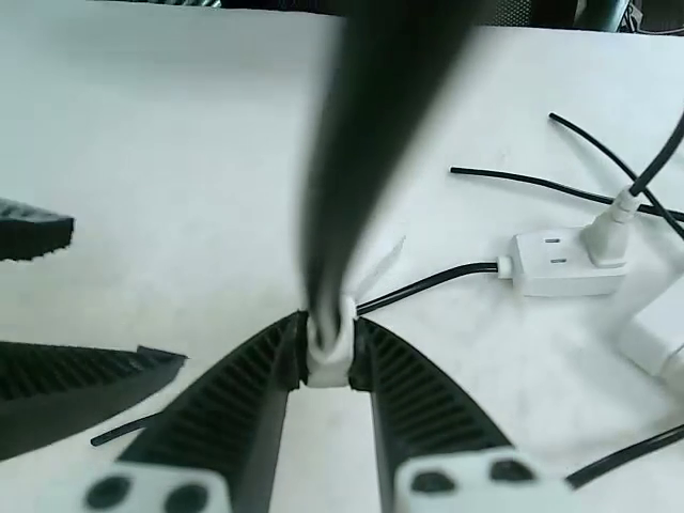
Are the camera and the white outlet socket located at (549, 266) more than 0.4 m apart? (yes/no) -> No.
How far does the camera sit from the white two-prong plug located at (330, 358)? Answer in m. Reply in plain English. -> The distance from the camera to the white two-prong plug located at (330, 358) is 0.12 m.
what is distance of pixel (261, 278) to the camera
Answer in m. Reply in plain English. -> The photo places pixel (261, 278) at a depth of 0.28 m.
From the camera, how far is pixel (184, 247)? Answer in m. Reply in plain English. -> The camera is separated from pixel (184, 247) by 0.31 m.
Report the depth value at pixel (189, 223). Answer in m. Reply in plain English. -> Measured from the camera, pixel (189, 223) is 0.32 m away.
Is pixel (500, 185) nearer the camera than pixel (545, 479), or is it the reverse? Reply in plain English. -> Of pixel (500, 185) and pixel (545, 479), nearest the camera position is pixel (545, 479).
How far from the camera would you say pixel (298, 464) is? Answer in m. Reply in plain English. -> Pixel (298, 464) is at a depth of 0.22 m.
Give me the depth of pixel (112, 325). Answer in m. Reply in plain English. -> From the lens, pixel (112, 325) is about 0.28 m away.
